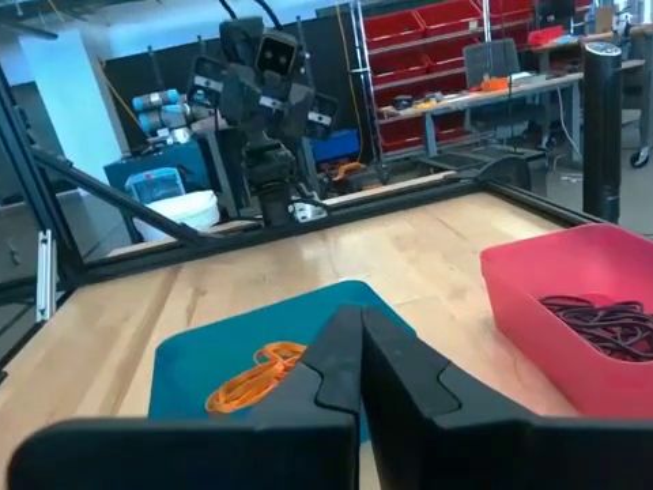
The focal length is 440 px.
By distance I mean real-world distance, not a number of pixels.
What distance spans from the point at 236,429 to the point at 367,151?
3801 millimetres

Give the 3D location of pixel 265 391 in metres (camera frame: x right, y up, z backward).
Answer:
(-0.046, -0.111, -0.333)

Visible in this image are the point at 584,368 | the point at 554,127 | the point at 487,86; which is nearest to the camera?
the point at 584,368

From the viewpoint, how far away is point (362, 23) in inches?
136.05

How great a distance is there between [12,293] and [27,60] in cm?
447.9

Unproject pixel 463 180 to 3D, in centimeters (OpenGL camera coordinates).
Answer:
(24.5, 11.6, -80.0)

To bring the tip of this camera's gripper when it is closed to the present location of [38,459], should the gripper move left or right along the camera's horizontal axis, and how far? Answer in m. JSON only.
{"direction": "left", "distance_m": 0.032}

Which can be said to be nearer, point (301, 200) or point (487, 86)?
point (301, 200)

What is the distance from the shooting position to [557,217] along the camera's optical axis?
23.51 inches

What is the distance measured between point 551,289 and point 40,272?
2.294 feet

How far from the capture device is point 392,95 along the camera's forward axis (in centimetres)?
361.1

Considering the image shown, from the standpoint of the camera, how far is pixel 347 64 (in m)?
3.555

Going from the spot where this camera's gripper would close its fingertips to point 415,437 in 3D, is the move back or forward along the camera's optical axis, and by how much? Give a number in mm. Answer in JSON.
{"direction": "back", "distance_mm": 46}

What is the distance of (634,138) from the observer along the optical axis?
3676mm

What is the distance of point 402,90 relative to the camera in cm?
359.8

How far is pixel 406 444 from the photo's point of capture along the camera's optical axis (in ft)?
0.221

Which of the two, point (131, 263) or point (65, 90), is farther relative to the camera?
point (65, 90)

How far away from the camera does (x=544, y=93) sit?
3358 mm

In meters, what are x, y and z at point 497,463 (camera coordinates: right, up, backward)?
(0.016, -0.021, -0.042)

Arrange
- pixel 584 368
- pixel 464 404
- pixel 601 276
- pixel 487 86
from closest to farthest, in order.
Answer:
pixel 464 404
pixel 584 368
pixel 601 276
pixel 487 86

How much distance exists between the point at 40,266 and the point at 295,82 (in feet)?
1.578

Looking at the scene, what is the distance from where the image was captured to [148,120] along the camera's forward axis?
277.9 centimetres

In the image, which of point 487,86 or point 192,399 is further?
point 487,86

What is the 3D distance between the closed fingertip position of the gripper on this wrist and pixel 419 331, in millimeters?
335

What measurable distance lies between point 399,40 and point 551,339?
3.652 metres

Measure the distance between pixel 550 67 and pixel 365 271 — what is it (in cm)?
348.1

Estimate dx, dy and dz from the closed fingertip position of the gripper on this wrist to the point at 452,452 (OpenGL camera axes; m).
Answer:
(0.006, -0.005, 0.058)
